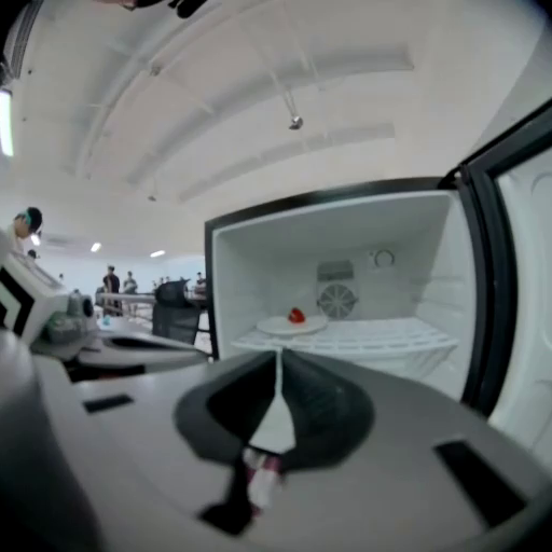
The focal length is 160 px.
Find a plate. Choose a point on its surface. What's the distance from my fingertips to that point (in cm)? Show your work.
Where the fingertips would meet: at (266, 349), depth: about 10.7 cm
Plate: at (277, 325), depth: about 33.6 cm
Forward = object depth - fingertip depth = 33.6 - 10.7 = 22.9 cm
Right of the fingertips: about 0.9 cm
Down from the fingertips: about 5.9 cm
Distance = sqrt(forward^2 + right^2 + down^2) = sqrt(22.9^2 + 0.9^2 + 5.9^2) = 23.7 cm
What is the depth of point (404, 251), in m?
0.32
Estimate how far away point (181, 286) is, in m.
0.89
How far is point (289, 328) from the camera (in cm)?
30.8
